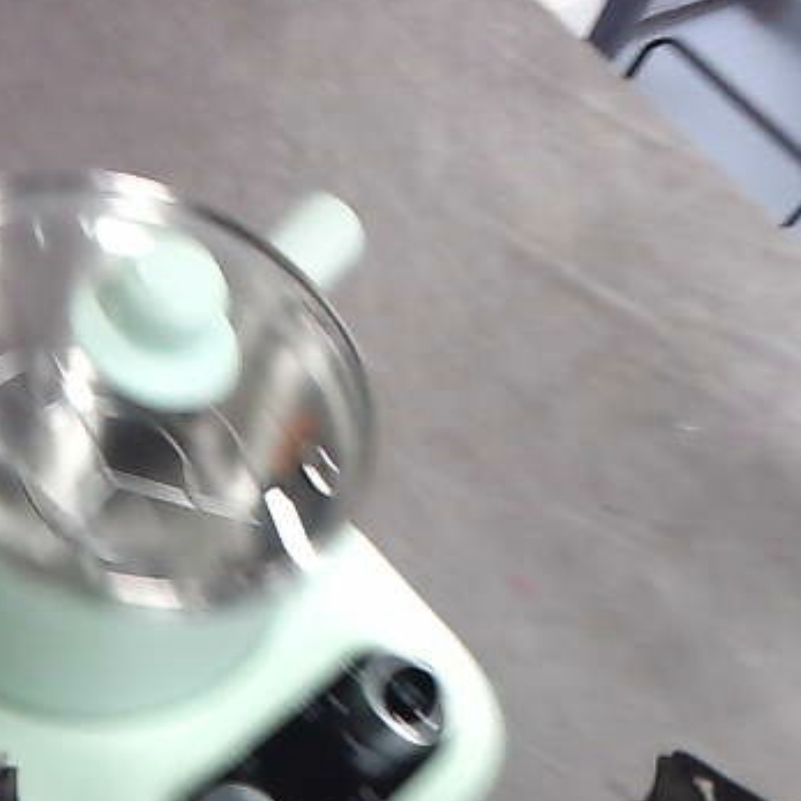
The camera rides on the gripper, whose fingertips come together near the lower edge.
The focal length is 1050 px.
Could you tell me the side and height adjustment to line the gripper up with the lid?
Left 65 mm, up 9 mm
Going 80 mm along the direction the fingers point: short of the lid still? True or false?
True
